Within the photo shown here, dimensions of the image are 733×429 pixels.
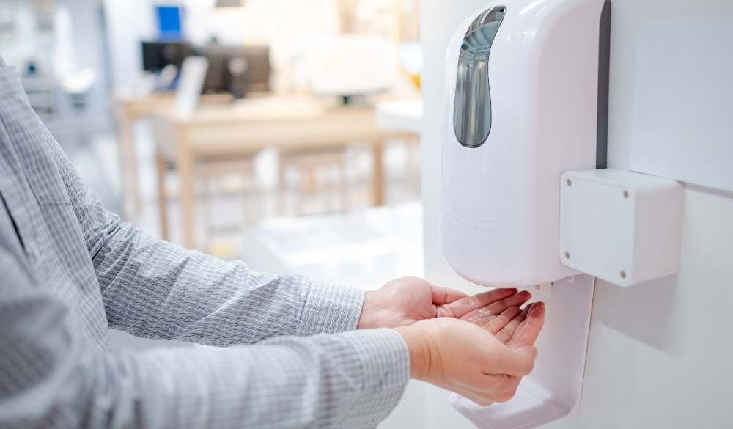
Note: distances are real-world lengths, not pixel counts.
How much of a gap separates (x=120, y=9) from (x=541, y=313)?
31.7ft

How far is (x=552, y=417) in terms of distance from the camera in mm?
597

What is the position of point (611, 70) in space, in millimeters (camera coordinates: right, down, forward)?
(221, -130, 504)

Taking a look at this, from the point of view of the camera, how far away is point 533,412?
61cm

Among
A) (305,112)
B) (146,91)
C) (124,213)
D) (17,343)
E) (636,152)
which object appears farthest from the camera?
(146,91)

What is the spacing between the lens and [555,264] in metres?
0.53

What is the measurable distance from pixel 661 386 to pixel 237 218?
3.74 meters

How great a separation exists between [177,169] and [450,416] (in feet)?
8.13

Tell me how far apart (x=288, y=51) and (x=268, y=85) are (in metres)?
0.53

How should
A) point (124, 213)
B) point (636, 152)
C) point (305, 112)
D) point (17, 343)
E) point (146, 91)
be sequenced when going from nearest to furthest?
point (17, 343) → point (636, 152) → point (305, 112) → point (124, 213) → point (146, 91)

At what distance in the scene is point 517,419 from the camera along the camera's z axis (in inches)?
24.0

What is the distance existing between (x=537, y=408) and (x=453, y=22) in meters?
0.46

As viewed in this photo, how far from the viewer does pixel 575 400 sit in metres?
0.60

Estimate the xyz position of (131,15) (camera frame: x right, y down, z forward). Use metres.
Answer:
(-3.71, -3.14, 8.83)

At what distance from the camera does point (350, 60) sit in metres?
3.22

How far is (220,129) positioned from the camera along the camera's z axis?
297 cm

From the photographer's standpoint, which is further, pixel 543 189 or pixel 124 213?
pixel 124 213

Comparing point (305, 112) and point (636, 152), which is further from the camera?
point (305, 112)

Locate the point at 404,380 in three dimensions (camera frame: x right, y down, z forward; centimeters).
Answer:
(3, 14, 49)

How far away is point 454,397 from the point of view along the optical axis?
0.67m

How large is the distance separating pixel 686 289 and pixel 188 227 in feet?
9.09

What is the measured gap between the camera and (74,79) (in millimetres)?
9211

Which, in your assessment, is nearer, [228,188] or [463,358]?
[463,358]
